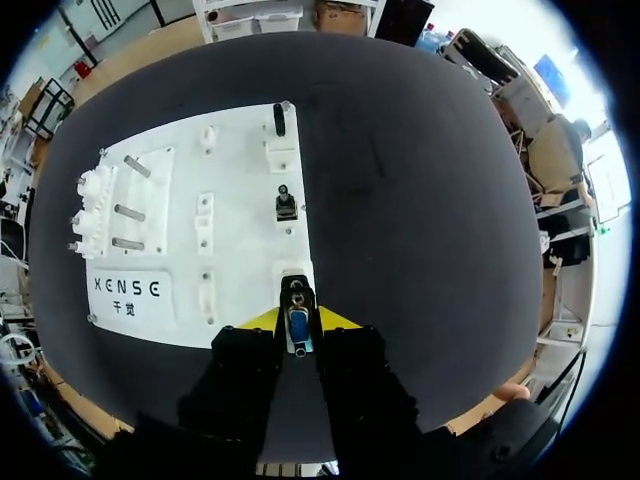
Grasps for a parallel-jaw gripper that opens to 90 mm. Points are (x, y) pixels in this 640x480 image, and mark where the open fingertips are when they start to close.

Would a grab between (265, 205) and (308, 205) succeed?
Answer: Yes

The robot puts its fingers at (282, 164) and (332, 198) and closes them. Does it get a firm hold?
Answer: No

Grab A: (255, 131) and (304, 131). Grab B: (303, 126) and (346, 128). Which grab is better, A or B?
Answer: A

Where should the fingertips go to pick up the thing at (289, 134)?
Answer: [[254, 135], [305, 129]]

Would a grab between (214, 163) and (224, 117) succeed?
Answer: No

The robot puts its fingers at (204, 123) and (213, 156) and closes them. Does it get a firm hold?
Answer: Yes

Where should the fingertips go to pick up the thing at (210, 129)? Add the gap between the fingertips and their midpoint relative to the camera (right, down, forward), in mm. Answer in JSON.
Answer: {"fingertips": [[195, 141], [223, 137]], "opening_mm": 33, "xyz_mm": [-105, -100, 191]}

